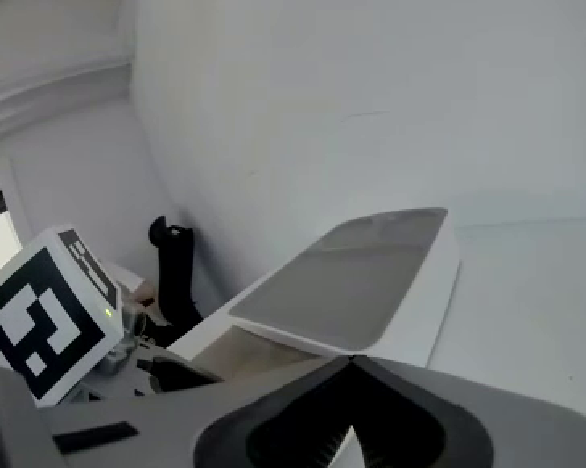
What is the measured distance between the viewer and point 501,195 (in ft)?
0.996

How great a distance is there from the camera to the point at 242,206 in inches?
37.27

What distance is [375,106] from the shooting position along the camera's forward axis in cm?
40.7

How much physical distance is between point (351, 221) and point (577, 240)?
348 millimetres

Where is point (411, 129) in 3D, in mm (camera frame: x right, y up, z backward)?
(202, 190, -377)

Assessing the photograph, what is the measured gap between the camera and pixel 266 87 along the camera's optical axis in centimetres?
59.0

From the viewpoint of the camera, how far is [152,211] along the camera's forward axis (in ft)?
5.746

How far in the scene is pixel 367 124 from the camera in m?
0.436

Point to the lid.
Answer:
(340, 272)

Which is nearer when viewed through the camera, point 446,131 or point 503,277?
point 503,277

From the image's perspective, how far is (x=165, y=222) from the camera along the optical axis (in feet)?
4.708

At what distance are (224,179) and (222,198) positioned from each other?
0.358 ft

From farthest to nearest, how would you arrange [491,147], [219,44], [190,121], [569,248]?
[190,121] > [219,44] > [491,147] > [569,248]

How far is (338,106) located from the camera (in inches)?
18.36

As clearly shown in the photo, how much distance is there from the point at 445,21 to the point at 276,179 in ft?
1.853

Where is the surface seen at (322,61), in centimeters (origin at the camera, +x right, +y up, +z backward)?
(4.7, 35.7, -44.4)

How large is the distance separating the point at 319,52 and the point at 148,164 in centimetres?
172.5

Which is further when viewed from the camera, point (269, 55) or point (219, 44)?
point (219, 44)
